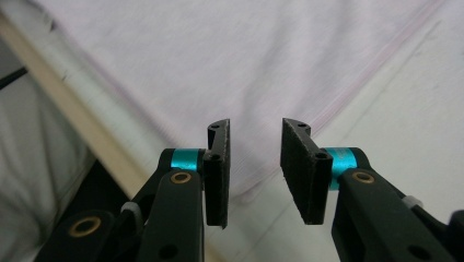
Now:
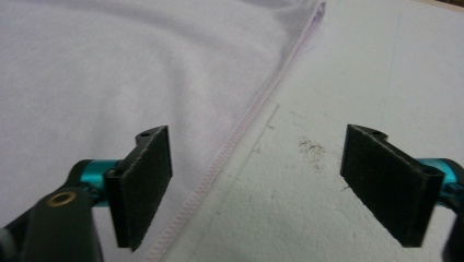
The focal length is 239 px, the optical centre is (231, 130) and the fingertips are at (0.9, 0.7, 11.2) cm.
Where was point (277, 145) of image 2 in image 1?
[439, 51]
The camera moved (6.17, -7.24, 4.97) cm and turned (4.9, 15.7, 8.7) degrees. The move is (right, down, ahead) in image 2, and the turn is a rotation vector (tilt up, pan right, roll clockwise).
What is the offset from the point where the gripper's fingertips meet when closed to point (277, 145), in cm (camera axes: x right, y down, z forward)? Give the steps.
In image 1: (439, 51)
Lens distortion: small
With the camera's turn undone = (439, 51) rotated by (-4.9, -15.7, -8.7) degrees = (331, 63)
Disparity in y = 63 − 145 = -82 px
Pixels from centre = 63 − 130 = -67 px
Depth = (focal length × move down − pixels from centre × move ahead) ÷ disparity = (239 × (-7.24) − (-67) × 4.97) ÷ (-82) = (-1730.36 − (-332.99)) ÷ (-82) = -1397.37 ÷ (-82) = 17.0 cm
Right of the camera = (x − centre x) × depth ÷ focal length = (277 − 231) × 17.0 ÷ 239 = 3.3 cm
Down from the camera = (y − centre y) × depth ÷ focal length = (145 − 130) × 17.0 ÷ 239 = 1.1 cm
Offset = (right, down, depth) − fingertips = (3.3, 1.1, 17.0) − (0.9, 0.7, 11.2) = (2.4, 0.4, 5.8) cm
Is that point where the fingertips would close? no
